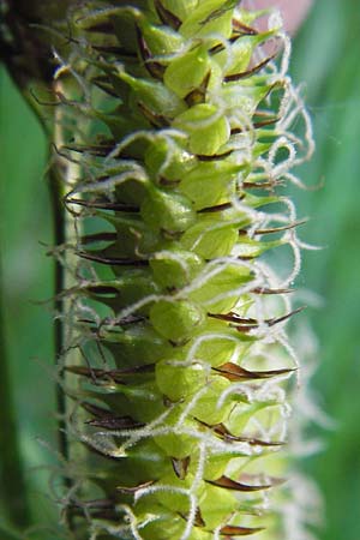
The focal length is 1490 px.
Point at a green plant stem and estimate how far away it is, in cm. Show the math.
Pixel: (59, 301)
Endpoints: (57, 162), (69, 486)
Size in the image = sqrt((69 - 57)^2 + (486 - 162)^2) = 324 px
Real size: about 1.7 cm
Distance = focal length * real size / size in the image = 1490 * 1.7 / 324 = 7.8 cm
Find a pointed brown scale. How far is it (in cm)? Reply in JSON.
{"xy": [251, 321], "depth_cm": 6.7}
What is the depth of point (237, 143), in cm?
6.5
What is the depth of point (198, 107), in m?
0.064
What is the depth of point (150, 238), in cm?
6.5
